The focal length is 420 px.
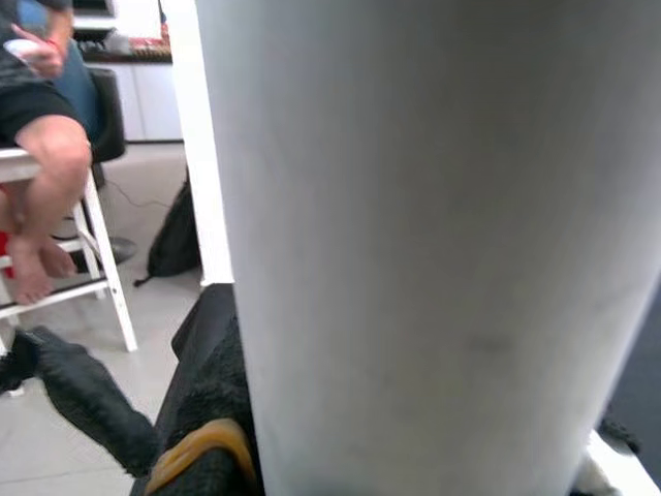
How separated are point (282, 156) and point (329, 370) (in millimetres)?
27

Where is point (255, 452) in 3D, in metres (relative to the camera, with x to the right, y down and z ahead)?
(-0.011, 0.033, 0.064)

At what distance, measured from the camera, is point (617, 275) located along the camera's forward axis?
0.150 ft

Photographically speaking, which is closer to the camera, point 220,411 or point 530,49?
point 530,49

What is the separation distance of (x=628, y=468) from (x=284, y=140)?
7.1 cm

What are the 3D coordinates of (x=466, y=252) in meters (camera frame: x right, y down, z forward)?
(0.014, 0.001, 0.043)

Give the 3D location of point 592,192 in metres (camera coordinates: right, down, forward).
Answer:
(0.026, -0.004, 0.041)

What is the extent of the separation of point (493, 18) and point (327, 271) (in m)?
0.031

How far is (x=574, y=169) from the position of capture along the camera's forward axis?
40mm

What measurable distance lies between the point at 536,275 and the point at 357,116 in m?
0.025

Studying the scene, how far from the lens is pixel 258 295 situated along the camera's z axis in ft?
0.191

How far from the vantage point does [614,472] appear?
6.3cm

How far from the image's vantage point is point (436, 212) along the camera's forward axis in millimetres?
42

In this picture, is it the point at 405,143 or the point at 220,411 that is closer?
the point at 405,143

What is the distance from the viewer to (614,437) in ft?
0.218

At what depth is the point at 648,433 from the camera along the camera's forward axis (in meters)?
0.278

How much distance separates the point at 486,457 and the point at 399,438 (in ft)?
0.040

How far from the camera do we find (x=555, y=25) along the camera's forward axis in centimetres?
4.1

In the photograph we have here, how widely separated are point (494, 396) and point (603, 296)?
1.7cm

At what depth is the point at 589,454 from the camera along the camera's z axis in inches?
2.57
